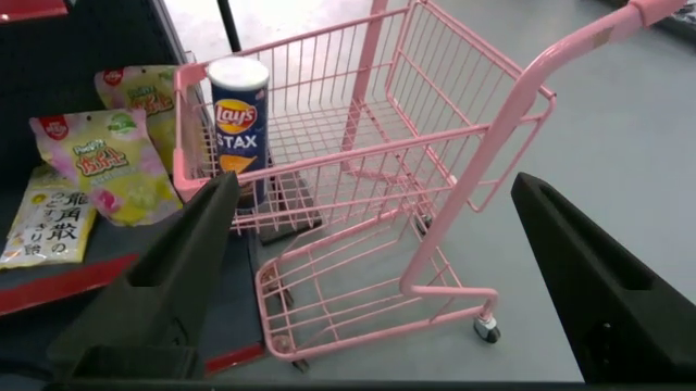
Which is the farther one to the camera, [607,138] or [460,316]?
[607,138]

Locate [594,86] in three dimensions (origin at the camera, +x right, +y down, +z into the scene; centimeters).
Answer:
(129.4, -57.9, 185.6)

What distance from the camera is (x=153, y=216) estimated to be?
0.639 meters

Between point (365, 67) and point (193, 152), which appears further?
point (365, 67)

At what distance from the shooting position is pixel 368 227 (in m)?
1.132

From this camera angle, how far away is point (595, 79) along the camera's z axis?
6.208 feet

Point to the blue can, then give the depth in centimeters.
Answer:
[236,120], 41.8 centimeters

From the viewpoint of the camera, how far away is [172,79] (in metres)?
0.648

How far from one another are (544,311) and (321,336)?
69.8 centimetres

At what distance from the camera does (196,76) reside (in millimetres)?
610

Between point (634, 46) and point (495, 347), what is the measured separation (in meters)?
2.132

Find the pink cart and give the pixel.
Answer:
(477, 124)

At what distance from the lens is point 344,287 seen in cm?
111.0

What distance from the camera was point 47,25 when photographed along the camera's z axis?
0.586 meters

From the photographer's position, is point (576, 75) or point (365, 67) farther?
point (576, 75)

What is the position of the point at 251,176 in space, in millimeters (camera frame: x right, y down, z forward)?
(-107, -23, 403)

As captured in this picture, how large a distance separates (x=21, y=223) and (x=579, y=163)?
5.898ft

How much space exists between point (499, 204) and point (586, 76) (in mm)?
1124

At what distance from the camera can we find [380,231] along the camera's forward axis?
4.031 feet
